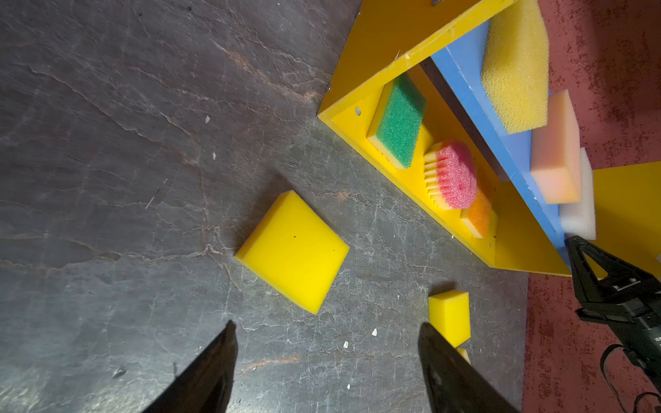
How far am I from the yellow sponge, measured at the fingertips?
[a] 6 cm [b] 4 cm [c] 11 cm
c
